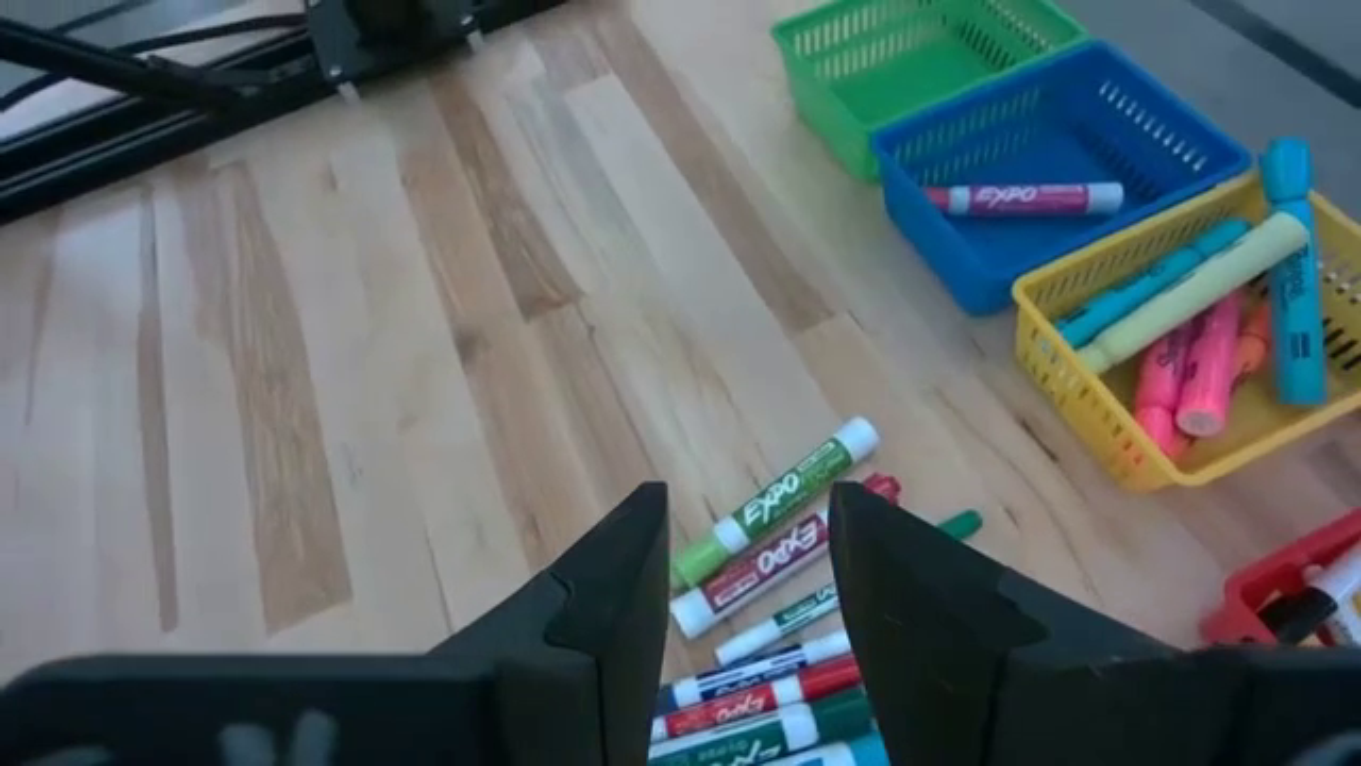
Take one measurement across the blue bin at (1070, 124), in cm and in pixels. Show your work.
True size ≈ 15.2 cm
Edge pixels: (909, 237), (1168, 90)
Apparent size = √((1168 - 909)² + (237 - 90)²) = 298 px
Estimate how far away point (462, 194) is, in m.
0.473
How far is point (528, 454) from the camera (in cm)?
37.2
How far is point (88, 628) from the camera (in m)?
0.355
